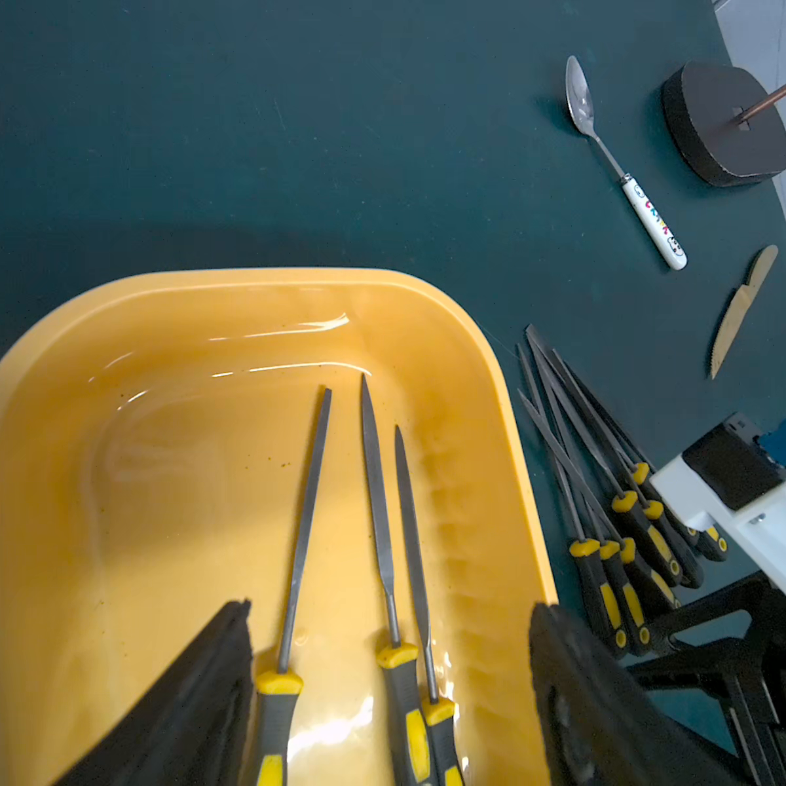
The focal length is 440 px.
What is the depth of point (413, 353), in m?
0.197
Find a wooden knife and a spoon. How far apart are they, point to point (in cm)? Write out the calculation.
Wooden knife: at (746, 293), depth ≈ 40.7 cm
Spoon: at (576, 80), depth ≈ 34.2 cm
Offset in the image plane ≈ 23.3 cm
Depth offset = 40.7 - 34.2 = 6.5 cm
Distance = √(offset in the image plane² + depth offset²) = √(23.3² + 6.5²) = 24.2 cm
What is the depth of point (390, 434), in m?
0.215
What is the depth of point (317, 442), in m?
0.197
